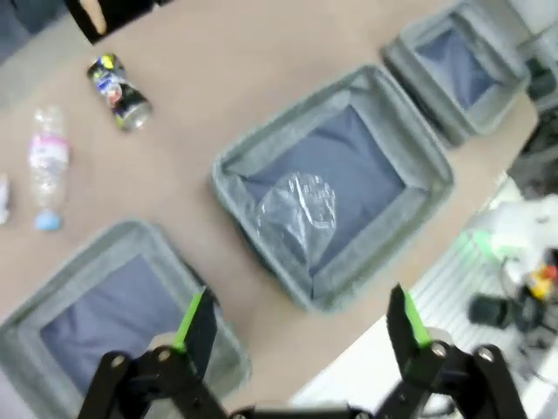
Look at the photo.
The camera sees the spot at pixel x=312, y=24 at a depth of 469 millimetres.
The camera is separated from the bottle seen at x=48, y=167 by 316 millimetres.
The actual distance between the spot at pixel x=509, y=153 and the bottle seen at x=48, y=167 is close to 820 millimetres.
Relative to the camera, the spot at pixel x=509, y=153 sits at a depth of 549 millimetres.
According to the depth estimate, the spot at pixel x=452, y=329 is 636 millimetres from the camera.
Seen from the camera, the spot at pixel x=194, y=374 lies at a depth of 86 millimetres.
